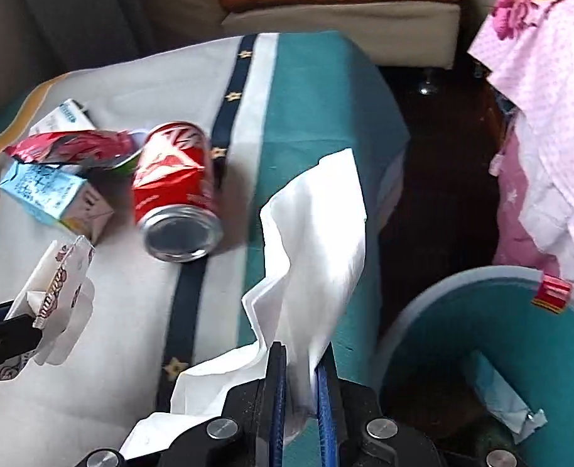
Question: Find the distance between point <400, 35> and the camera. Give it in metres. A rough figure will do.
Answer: around 0.90 m

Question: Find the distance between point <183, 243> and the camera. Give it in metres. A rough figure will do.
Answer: around 0.24 m

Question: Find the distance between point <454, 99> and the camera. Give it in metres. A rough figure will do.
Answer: around 1.11 m

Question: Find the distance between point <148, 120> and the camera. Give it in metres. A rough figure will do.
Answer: around 0.37 m

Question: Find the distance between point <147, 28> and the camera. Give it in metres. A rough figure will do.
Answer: around 0.86 m

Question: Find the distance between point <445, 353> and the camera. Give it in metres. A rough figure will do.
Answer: around 0.39 m

